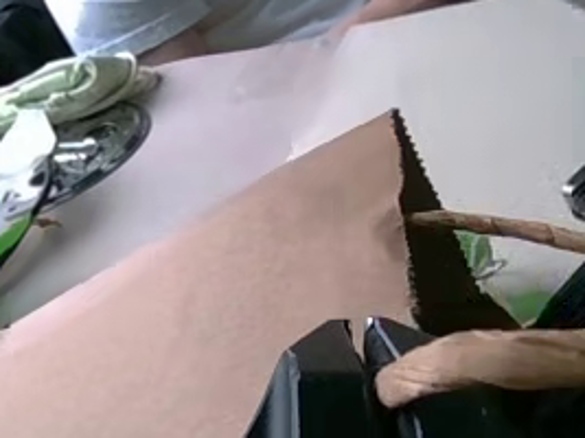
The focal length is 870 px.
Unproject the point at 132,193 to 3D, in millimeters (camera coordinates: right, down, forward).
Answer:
(-104, -15, 564)

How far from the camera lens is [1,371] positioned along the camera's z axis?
19.3 centimetres

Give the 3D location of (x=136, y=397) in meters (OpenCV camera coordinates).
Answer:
(-0.028, 0.032, 0.154)

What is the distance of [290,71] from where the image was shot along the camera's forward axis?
667mm

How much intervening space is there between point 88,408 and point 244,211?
0.165 feet

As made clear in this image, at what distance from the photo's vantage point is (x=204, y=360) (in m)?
0.15

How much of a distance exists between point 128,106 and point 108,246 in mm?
205

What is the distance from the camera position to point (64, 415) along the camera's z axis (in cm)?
16.3

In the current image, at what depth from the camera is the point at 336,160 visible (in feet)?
0.56

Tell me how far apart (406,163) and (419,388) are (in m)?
0.09

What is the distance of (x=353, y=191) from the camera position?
157 mm

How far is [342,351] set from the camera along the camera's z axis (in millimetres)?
78

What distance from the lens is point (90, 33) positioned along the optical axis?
886mm

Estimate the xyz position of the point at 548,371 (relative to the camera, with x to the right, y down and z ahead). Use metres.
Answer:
(0.022, 0.013, 0.072)

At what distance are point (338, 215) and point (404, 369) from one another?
8.2cm

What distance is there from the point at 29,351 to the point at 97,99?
0.50 metres

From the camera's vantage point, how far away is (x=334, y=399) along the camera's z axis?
0.229 ft

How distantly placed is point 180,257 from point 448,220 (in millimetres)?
62
